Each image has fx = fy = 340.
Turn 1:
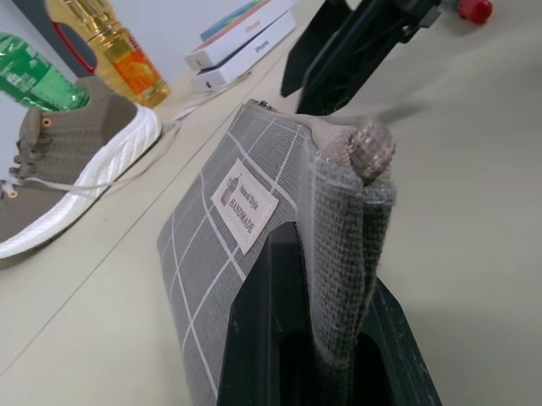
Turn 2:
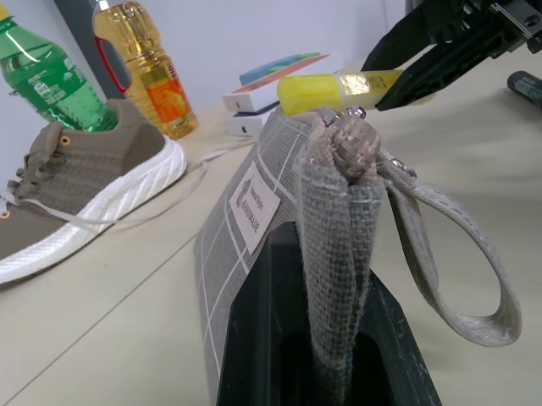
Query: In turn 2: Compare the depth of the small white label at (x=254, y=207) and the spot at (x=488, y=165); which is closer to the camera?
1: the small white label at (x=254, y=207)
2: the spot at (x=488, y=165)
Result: 1
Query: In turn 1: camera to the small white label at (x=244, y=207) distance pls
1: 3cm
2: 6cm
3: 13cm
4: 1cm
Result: 3
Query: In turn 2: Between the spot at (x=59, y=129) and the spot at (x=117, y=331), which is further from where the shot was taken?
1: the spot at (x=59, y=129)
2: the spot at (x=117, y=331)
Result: 1
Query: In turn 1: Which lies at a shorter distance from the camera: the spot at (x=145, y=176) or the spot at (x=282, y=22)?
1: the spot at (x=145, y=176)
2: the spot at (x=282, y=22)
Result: 1
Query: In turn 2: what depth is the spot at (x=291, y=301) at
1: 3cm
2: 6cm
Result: 2
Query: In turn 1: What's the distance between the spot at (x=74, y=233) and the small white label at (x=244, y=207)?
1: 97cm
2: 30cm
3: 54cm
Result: 2
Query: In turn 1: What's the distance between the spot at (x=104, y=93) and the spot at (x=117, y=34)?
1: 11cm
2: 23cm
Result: 2
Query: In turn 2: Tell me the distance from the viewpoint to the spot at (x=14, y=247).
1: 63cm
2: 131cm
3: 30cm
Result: 3
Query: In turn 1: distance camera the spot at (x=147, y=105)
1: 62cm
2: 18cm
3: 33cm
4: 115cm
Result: 1
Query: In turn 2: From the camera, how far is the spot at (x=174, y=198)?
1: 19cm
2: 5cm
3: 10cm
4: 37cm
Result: 4
